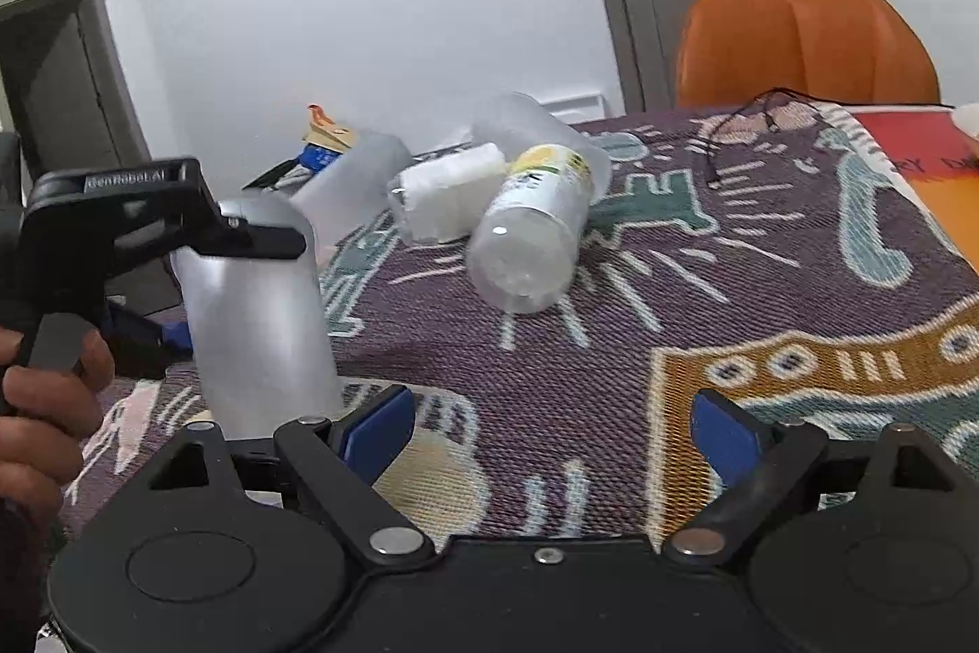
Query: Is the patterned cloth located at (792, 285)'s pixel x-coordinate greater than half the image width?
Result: yes
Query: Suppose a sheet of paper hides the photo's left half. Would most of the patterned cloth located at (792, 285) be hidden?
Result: no
